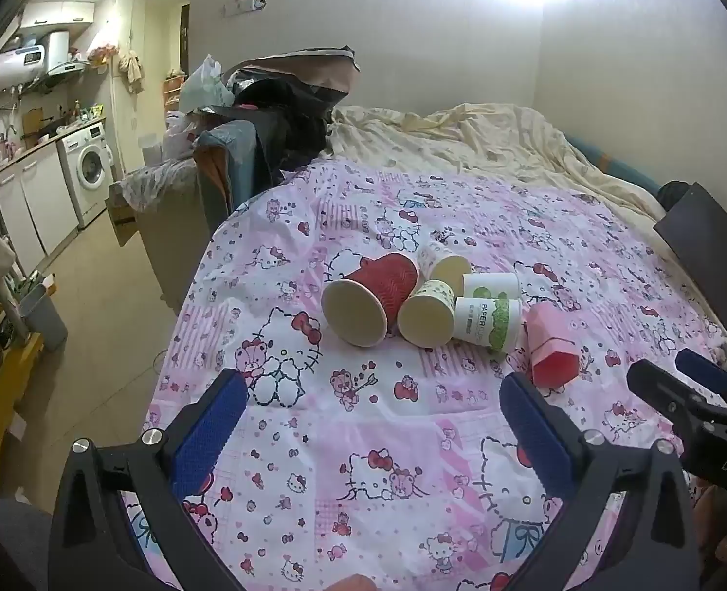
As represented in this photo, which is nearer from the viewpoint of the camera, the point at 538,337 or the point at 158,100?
the point at 538,337

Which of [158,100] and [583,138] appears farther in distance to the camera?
[158,100]

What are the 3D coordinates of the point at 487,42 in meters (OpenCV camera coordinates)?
(0.700, -1.448, 1.144)

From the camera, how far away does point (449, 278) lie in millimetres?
398

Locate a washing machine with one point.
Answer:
(91,170)

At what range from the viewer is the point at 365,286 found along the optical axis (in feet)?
1.023

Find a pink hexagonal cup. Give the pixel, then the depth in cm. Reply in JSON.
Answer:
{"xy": [551, 347], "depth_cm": 29.8}

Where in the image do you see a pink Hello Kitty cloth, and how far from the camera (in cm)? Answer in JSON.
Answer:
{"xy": [371, 437], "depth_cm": 26.6}

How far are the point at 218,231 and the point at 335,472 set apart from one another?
1.329ft

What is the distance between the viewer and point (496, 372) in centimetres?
33.5

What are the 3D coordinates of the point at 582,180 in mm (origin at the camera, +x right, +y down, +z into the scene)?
(912, -474, 935)

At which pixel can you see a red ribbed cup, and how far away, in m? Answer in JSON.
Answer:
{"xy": [371, 299], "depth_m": 0.313}

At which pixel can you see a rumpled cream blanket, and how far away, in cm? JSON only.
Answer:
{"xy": [492, 136], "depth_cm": 123.1}

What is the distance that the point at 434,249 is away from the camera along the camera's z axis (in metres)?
0.430

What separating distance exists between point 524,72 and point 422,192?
1.436m

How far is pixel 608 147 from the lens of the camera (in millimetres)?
909

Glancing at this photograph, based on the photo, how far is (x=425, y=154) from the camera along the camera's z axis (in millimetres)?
1029

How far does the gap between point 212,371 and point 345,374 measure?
0.501 feet

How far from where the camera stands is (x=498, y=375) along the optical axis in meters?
0.331

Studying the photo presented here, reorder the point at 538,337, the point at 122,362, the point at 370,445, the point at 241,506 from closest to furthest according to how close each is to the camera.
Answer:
1. the point at 241,506
2. the point at 370,445
3. the point at 538,337
4. the point at 122,362

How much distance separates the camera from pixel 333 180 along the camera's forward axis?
660 mm

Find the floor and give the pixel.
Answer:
(93, 325)

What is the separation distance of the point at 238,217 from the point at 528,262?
540 millimetres
